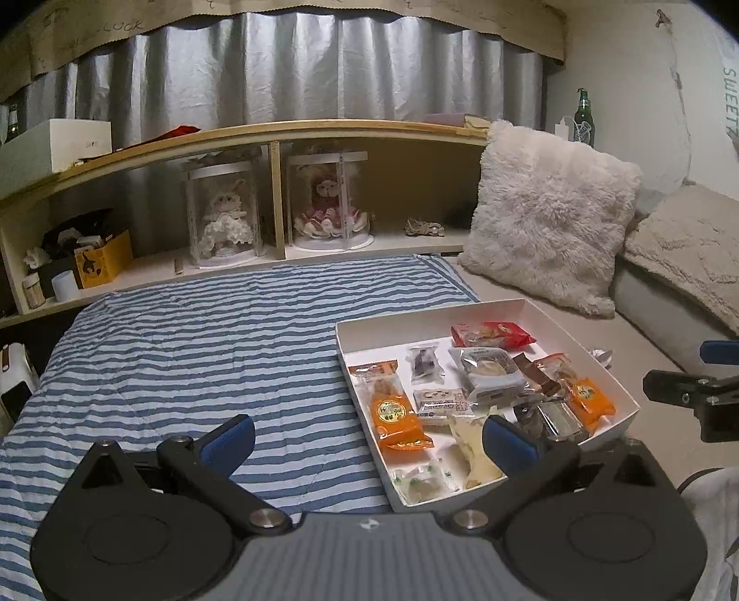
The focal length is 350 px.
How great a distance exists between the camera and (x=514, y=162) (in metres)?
0.607

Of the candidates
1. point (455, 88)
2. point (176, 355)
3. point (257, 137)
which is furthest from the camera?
point (455, 88)

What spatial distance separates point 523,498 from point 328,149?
2.429 feet

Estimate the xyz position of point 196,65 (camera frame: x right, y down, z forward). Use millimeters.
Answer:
(-469, -745, 634)

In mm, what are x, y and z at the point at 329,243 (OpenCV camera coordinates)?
(-86, -208, 743)

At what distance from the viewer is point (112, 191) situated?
2.356 feet

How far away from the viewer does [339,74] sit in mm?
769

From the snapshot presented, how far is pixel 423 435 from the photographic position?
336mm

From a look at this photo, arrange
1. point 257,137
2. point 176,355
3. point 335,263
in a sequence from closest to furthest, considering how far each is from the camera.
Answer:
point 176,355, point 257,137, point 335,263

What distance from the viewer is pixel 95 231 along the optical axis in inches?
25.22

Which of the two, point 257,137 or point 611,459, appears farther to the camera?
point 257,137

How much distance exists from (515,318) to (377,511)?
0.396 metres

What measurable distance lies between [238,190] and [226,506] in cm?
72.5

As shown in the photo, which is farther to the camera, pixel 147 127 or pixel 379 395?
pixel 147 127

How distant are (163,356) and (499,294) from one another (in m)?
0.615

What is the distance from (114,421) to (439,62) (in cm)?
119.8

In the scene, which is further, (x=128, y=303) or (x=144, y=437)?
(x=128, y=303)

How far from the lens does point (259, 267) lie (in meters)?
0.681

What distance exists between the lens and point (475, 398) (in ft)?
1.258

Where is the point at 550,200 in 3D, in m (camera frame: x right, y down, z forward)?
(0.356, -0.267, 0.569)

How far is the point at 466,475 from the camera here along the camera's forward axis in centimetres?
31.4

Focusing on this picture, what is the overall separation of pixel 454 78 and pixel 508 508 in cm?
118.2

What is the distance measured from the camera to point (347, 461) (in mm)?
336
